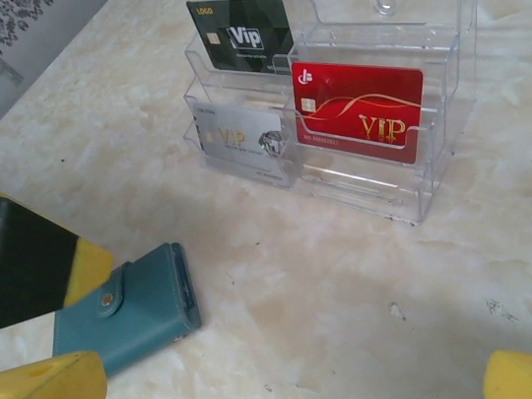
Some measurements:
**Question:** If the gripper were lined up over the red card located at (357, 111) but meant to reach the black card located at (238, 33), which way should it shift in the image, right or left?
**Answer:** left

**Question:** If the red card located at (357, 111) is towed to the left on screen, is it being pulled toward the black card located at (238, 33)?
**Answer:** yes

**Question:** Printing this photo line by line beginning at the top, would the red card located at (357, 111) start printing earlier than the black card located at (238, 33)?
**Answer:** no

